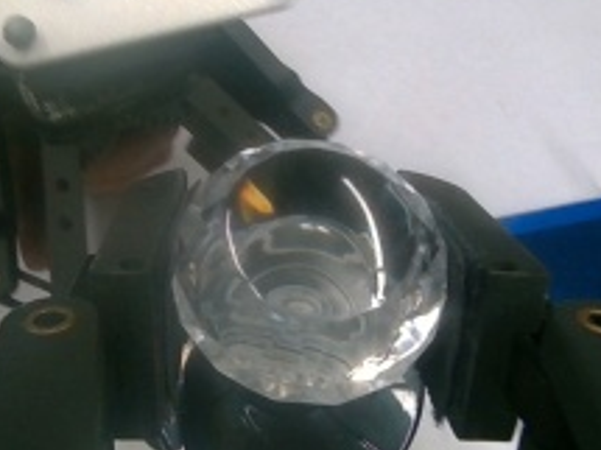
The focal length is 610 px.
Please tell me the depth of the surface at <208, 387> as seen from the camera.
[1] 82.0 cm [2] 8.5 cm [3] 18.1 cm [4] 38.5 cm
2
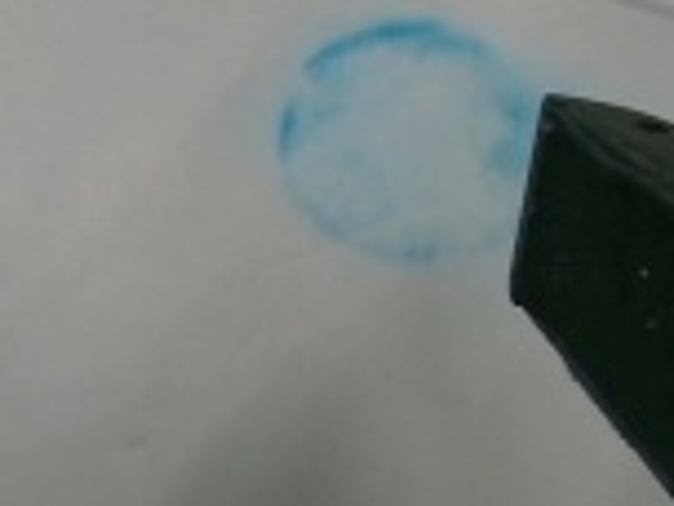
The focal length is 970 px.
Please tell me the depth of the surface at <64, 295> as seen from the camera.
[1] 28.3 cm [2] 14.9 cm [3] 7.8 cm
2
